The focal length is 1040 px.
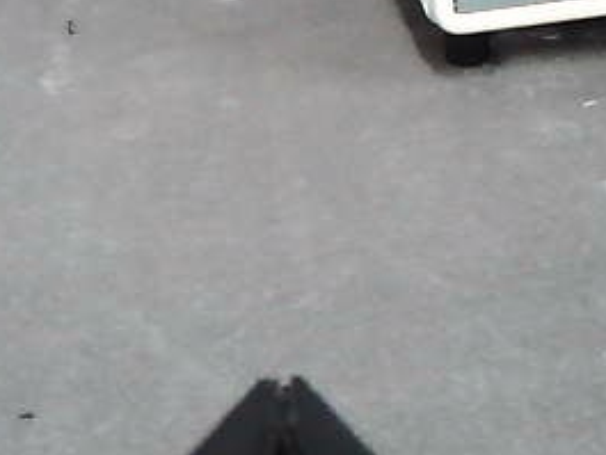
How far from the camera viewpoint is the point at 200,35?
456 millimetres

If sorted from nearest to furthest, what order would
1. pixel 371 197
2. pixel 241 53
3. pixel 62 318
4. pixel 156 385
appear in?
pixel 156 385
pixel 62 318
pixel 371 197
pixel 241 53

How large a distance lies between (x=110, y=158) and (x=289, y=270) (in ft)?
0.317

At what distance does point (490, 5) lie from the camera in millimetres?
384

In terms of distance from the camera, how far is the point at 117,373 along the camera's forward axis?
11.53 inches

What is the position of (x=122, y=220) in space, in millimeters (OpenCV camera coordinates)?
(-61, -2, 351)

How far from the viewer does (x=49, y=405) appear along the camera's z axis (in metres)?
0.285

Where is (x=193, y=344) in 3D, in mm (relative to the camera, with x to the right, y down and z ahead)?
(-32, 34, 300)

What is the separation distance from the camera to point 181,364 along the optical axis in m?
0.293

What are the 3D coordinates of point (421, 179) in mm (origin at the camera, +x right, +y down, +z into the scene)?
(41, -17, 356)

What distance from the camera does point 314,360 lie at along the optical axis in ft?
0.955

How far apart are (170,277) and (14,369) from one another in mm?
55

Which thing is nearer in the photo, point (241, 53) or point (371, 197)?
point (371, 197)

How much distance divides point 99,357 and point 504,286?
12.0cm

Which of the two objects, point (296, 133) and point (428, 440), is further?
point (296, 133)

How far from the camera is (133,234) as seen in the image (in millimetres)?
345

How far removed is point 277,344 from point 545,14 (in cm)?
17.3

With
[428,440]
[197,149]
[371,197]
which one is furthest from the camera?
[197,149]

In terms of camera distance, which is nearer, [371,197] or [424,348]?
[424,348]

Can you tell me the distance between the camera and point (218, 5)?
47.9cm

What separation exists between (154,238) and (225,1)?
177 mm

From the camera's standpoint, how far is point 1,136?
40.0 cm

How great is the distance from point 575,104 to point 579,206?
2.55 inches
